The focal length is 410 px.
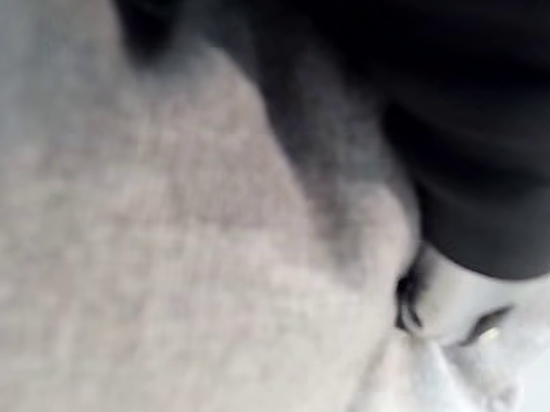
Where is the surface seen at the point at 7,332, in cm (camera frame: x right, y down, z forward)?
(-2.8, 1.3, 4.7)

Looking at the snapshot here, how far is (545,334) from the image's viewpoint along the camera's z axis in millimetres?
80

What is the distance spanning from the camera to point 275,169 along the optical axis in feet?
0.204

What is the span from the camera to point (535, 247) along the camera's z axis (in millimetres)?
56

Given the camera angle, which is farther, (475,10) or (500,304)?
(500,304)

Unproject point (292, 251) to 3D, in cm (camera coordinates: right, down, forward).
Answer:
(0.3, 0.7, 6.2)

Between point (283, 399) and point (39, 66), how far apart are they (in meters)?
0.056

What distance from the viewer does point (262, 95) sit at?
0.062 metres

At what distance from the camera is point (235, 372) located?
0.191 feet

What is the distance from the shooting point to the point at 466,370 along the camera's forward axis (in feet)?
0.294

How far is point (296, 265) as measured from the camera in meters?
0.062

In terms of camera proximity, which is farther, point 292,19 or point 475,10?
point 292,19

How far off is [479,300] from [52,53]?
0.075 m

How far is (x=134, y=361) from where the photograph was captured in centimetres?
5.2

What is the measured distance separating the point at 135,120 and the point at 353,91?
3.2cm

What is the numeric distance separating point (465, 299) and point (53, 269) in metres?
0.064

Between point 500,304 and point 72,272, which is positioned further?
point 500,304

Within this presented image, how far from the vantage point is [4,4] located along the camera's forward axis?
48 millimetres

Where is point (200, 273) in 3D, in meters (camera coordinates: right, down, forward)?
(-0.010, 0.009, 0.056)

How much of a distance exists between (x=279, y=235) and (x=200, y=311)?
15 mm
